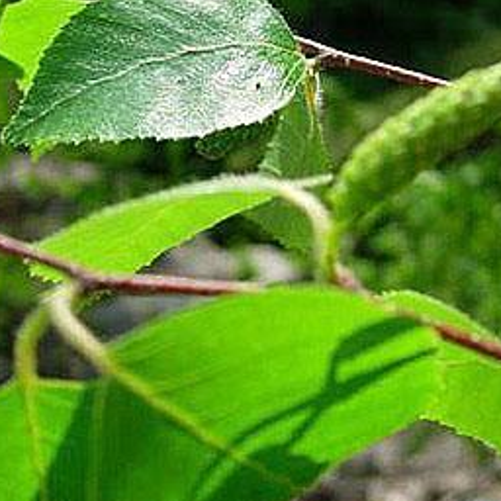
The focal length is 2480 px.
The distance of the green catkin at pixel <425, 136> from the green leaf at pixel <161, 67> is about 3 inches.
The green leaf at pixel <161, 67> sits 15 inches from the camera.
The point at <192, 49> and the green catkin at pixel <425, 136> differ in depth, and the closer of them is the green catkin at pixel <425, 136>.
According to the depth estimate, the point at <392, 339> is 12 inches from the camera.
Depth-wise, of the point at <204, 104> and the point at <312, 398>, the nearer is the point at <312, 398>.
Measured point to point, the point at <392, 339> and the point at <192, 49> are 4 inches apart.
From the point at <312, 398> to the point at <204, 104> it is 3 inches.
